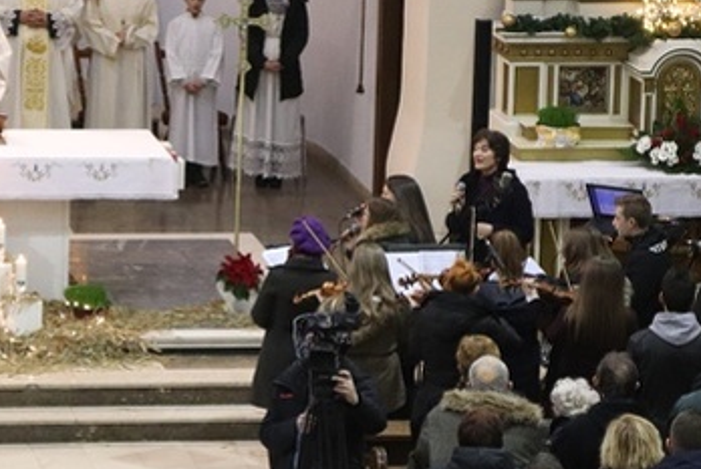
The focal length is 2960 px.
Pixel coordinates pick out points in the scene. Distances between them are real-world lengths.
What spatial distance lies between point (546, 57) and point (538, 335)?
454 centimetres

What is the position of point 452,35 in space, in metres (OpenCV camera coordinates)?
(0.61, -1.20, 17.81)

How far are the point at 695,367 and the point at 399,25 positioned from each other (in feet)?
28.2

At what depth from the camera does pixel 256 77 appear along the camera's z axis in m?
20.4

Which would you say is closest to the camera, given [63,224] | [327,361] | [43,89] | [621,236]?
[327,361]

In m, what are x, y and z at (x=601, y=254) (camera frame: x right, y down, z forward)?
(1.07, 0.09, 12.74)

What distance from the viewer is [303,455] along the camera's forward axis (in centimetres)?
1095

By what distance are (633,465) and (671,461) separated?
1.16 feet

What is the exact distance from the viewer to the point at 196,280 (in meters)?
17.5

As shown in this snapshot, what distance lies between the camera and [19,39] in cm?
1980

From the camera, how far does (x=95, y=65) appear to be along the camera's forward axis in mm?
20932

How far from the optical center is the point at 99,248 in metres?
18.3

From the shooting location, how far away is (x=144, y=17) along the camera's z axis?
20685 mm

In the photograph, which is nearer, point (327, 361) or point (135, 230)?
point (327, 361)

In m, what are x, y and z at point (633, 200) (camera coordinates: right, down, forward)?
(1.29, -0.16, 13.61)

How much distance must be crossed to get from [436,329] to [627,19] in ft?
18.7

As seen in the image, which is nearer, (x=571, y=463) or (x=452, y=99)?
(x=571, y=463)

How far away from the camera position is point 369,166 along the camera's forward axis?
67.3 ft

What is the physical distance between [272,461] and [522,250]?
78.2 inches

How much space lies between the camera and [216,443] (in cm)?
1533

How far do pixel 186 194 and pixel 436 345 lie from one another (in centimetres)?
852

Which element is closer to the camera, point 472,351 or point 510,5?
point 472,351

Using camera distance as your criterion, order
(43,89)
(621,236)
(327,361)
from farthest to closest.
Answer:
(43,89)
(621,236)
(327,361)
